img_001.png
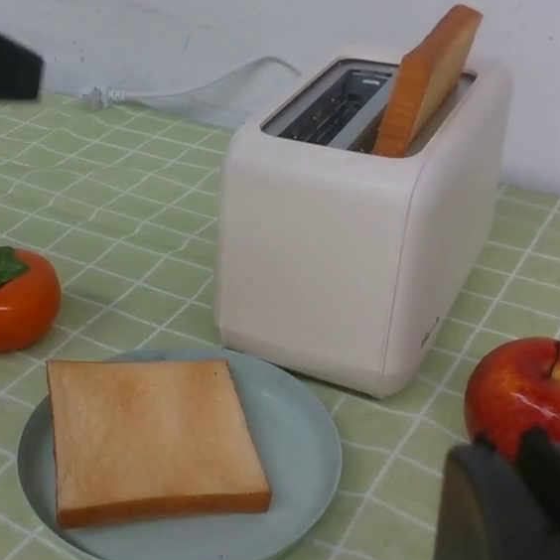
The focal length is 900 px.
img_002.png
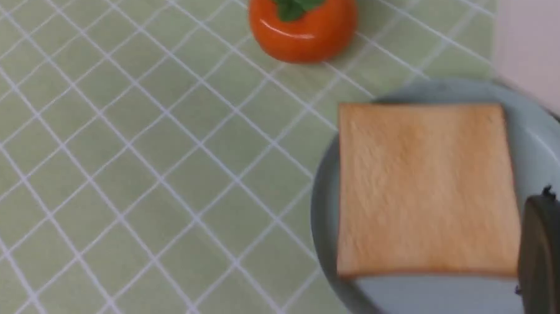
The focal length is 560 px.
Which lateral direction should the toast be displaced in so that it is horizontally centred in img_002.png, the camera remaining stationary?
left
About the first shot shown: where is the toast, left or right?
left
